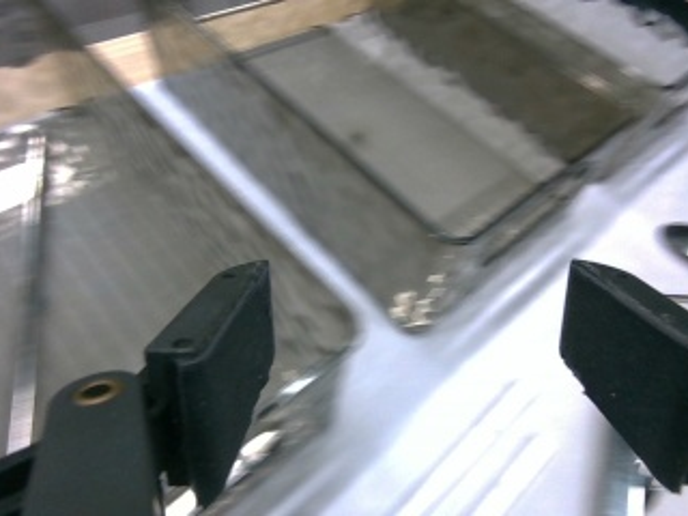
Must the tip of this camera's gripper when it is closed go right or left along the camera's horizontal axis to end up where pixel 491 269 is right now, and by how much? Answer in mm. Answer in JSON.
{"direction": "right", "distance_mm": 57}

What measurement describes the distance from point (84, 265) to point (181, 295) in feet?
0.17

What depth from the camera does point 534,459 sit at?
0.20 meters

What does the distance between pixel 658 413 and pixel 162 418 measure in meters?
0.08

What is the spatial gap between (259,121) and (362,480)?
0.568 ft

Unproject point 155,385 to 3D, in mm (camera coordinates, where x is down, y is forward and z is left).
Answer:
(19, 70, 27)

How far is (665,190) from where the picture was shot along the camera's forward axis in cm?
31.0

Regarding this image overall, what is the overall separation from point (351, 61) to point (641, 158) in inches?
9.13

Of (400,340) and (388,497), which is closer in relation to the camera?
(388,497)

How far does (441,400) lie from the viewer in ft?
0.69

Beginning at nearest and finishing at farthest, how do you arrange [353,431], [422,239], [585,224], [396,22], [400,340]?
[422,239] < [353,431] < [400,340] < [585,224] < [396,22]

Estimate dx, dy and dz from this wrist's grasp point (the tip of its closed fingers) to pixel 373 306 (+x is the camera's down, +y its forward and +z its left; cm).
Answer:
(1.7, 12.5, 0.4)

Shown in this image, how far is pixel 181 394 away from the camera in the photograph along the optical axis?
0.07m

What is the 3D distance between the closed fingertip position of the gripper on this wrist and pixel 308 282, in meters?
0.06

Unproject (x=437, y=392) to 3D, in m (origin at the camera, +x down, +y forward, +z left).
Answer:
(0.062, 0.212, -0.043)

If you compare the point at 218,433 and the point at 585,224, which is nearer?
the point at 218,433

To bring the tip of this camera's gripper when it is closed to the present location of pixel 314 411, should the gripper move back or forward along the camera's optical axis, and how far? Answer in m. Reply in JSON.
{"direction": "forward", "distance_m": 0.052}

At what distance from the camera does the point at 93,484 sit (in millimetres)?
52

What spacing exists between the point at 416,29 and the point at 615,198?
0.594ft

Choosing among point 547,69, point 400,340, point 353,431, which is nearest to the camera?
point 353,431

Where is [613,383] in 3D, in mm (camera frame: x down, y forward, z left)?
(23, 81, -49)

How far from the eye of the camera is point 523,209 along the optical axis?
0.19 metres

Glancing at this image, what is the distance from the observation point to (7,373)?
0.20 meters

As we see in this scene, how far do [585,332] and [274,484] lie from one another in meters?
0.14

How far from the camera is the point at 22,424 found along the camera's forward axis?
19.2 centimetres

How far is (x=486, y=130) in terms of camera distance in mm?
314
